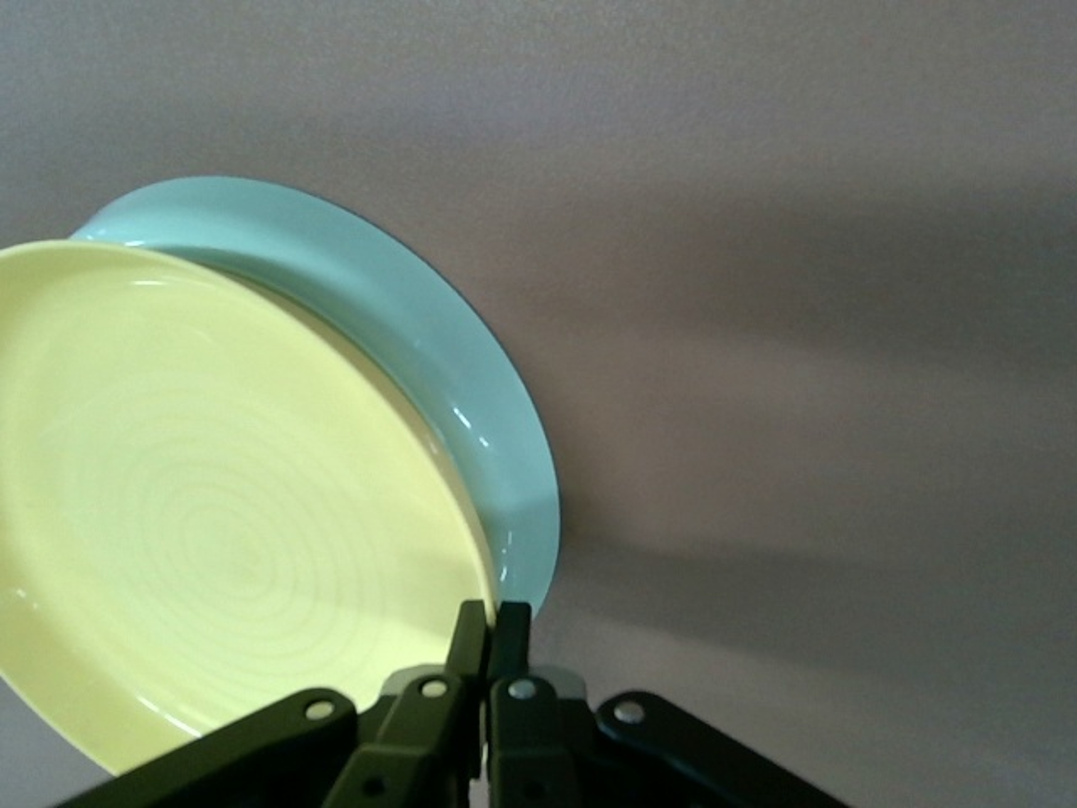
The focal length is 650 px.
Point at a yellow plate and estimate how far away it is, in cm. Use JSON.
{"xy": [204, 522], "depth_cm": 19.8}
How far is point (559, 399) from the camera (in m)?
0.165
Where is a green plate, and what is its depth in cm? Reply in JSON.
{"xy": [453, 386], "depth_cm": 16.9}
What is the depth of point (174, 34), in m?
0.154
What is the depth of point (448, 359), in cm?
16.7
